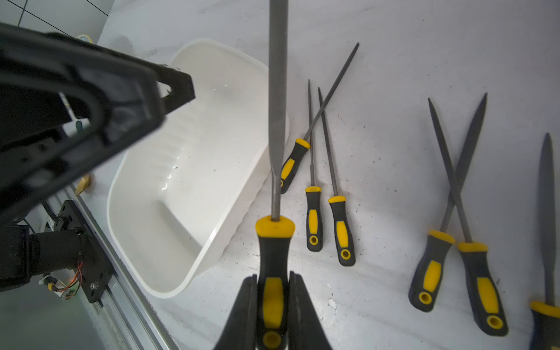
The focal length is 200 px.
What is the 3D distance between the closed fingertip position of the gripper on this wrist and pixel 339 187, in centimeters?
13.5

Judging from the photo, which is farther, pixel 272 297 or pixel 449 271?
pixel 449 271

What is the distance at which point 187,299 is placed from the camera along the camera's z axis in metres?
0.27

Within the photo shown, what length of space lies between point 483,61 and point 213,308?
370mm

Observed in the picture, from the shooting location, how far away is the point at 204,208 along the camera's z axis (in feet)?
0.88

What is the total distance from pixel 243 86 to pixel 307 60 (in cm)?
8.7

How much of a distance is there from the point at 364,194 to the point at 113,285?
0.41 meters

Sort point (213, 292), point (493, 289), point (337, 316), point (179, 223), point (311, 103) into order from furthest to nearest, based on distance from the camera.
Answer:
point (179, 223), point (213, 292), point (311, 103), point (337, 316), point (493, 289)

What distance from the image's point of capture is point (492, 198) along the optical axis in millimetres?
158

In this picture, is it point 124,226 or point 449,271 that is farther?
point 124,226

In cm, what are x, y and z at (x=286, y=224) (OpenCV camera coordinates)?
(0.5, 1.9, 8.1)

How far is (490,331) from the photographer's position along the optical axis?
140 mm

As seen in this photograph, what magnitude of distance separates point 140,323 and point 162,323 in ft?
0.15

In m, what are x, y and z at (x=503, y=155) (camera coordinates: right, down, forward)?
(0.187, -0.014, 0.159)

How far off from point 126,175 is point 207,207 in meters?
0.11

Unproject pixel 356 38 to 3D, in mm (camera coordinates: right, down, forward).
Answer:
(91, -141, 217)

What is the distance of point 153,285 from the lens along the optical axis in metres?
0.21

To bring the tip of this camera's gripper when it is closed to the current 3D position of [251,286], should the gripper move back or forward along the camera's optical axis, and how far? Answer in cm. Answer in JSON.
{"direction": "back", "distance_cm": 2.3}

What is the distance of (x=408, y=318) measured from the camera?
170 mm

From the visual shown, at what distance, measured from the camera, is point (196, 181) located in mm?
279

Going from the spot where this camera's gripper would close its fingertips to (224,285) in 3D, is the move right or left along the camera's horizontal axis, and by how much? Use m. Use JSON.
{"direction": "left", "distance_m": 0.063}

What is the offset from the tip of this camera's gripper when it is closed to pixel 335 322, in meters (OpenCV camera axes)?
(0.060, 0.084, 0.097)

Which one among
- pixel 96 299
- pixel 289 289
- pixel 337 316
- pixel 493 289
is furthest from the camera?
pixel 96 299

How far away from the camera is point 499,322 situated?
138 millimetres

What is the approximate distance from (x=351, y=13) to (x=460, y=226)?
0.754 ft

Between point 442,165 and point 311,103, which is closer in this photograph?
point 442,165

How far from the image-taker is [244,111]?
26.0cm
